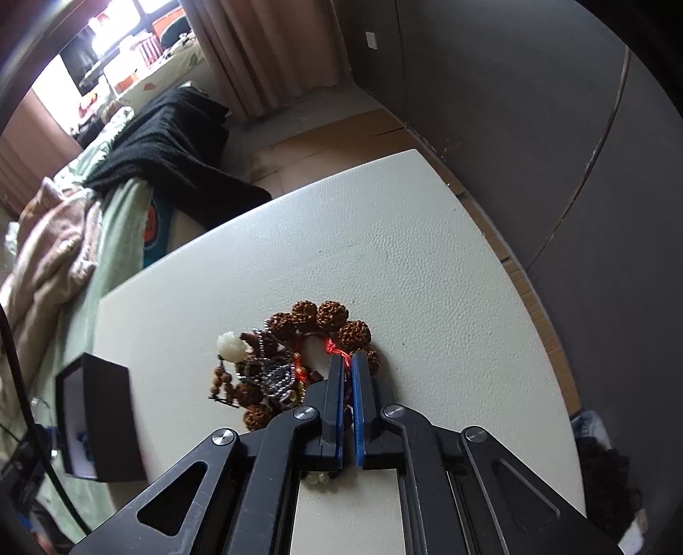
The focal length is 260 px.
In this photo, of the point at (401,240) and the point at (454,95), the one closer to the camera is the point at (401,240).
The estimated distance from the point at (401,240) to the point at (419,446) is 142 millimetres.
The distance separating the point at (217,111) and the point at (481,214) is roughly 1074 millimetres.
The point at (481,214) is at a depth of 674 millimetres.
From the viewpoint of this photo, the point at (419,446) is 65 millimetres away.
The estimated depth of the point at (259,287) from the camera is 192 millimetres.
